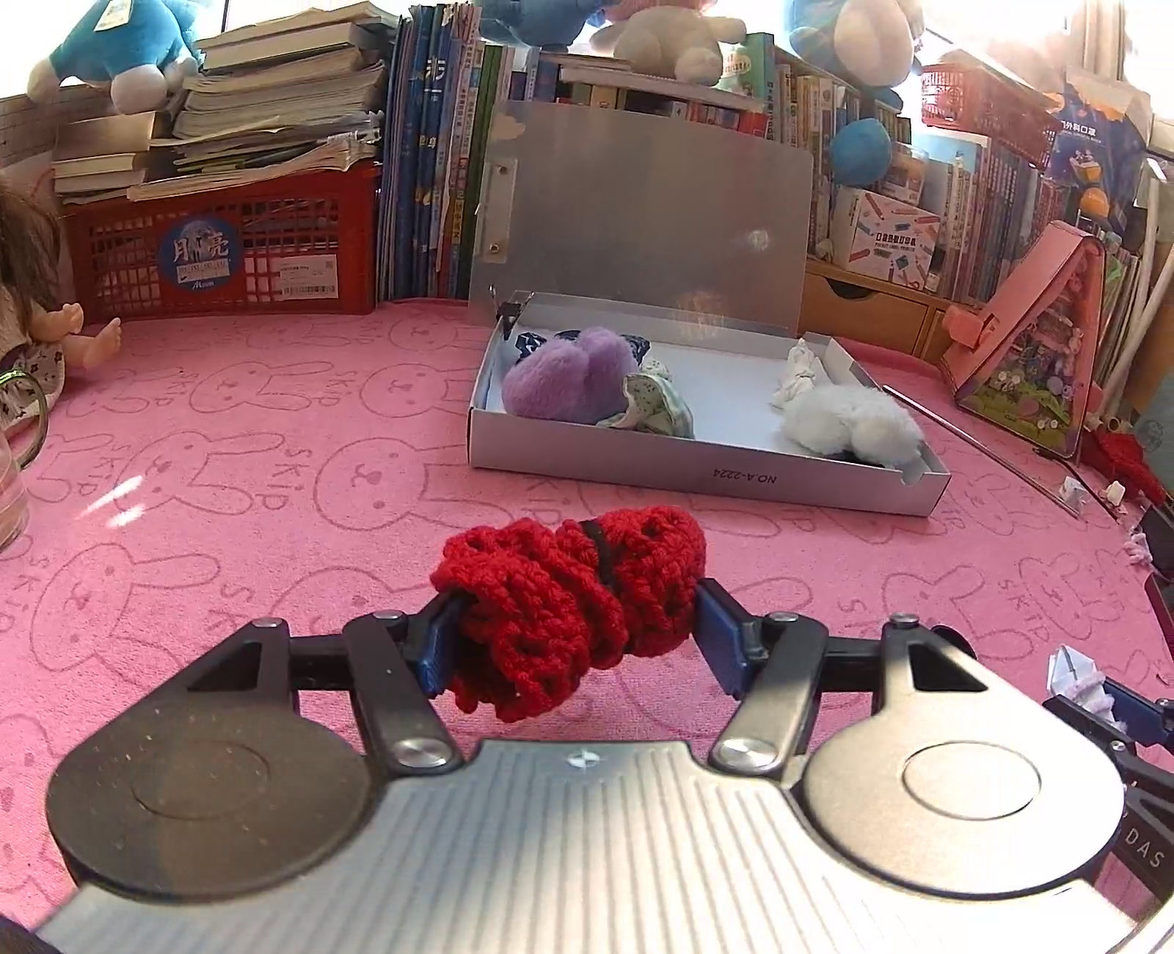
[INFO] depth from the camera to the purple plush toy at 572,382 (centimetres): 26.6
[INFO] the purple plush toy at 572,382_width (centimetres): 4.0
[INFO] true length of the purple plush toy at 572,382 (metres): 0.056
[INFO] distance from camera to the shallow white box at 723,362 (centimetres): 45.9
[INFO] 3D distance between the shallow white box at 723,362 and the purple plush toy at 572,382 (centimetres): 23.5
